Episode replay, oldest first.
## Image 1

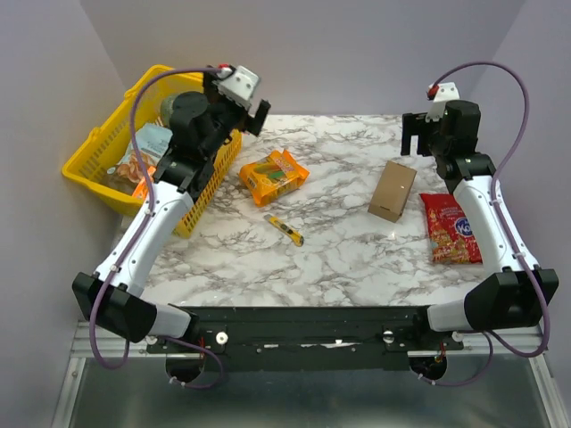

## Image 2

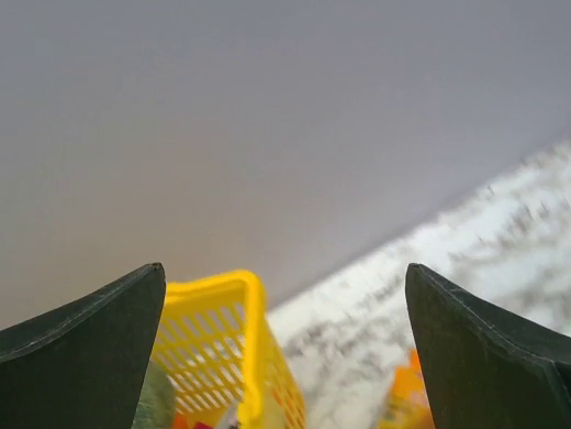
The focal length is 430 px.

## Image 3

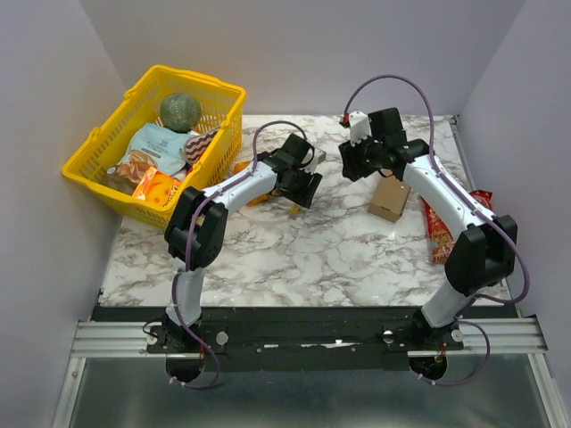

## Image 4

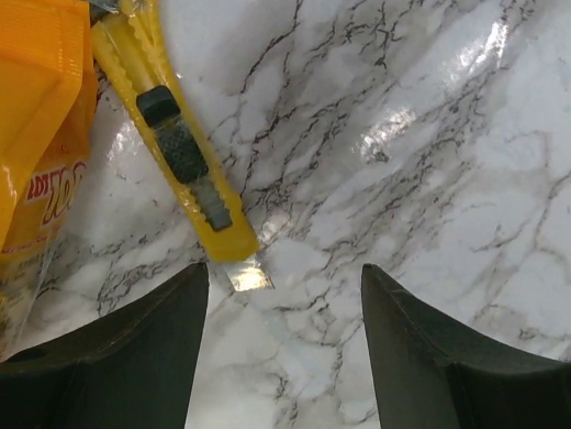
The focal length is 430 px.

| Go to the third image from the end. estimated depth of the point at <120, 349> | 11 centimeters |
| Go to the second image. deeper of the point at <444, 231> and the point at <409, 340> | the point at <444, 231> |
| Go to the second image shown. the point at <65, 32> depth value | 39 centimeters |
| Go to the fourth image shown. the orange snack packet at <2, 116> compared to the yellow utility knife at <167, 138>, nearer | the orange snack packet |
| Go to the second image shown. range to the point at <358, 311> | 64 centimeters |
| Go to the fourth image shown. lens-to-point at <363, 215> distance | 21 centimeters |
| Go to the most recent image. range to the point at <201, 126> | 19 centimeters |
